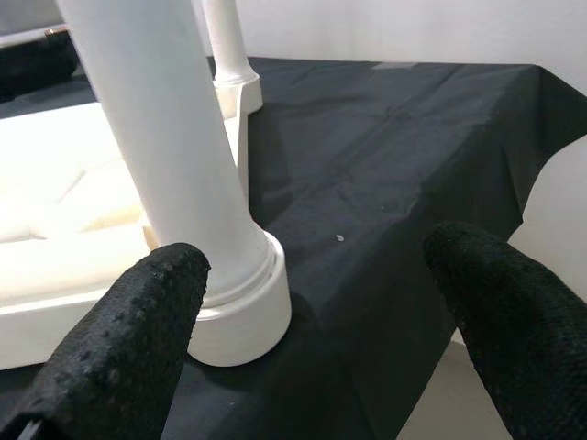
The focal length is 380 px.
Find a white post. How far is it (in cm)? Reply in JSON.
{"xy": [139, 48], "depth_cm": 11.8}
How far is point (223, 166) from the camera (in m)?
0.141
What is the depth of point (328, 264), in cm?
21.5
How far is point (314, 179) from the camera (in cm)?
29.6
